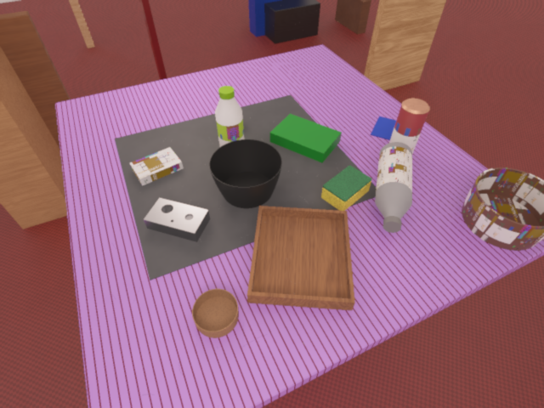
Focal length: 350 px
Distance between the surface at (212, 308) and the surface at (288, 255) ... 151mm
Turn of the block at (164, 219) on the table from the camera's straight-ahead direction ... 72°
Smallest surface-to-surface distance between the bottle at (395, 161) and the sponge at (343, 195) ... 10mm
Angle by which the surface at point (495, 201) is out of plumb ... 90°
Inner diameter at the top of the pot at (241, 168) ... 134mm
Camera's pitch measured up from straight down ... 42°
